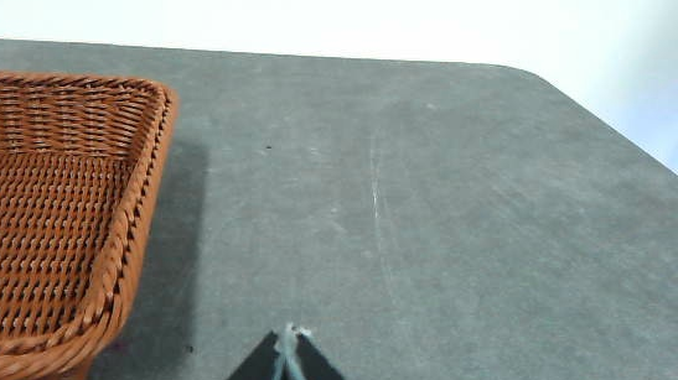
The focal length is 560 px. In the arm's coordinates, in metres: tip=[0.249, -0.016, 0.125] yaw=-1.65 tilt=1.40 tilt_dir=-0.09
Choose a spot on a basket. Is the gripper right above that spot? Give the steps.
Basket: pixel (3, 219)
Spot straight below the gripper: below the image
Error right in the image ~ -0.171 m
Error up in the image ~ 0.202 m
Image right, in the arm's axes = (cos(yaw), sin(yaw)) = (cos(-1.65), sin(-1.65)) = (-0.079, -0.997)
Image up, in the arm's axes = (-sin(yaw), cos(yaw)) = (0.997, -0.079)
Move = error right * image right + error up * image up = -0.171 * (-0.079, -0.997) + 0.202 * (0.997, -0.079) = (0.215, 0.155) m
New position = tip + move = (0.249, -0.016) + (0.215, 0.155) = (0.464, 0.139) m
Distance to move = sqrt(0.215**2 + 0.155**2) = 0.265 m
Lined up (within 0.02 m)? 0.265 >= 0.02, so no
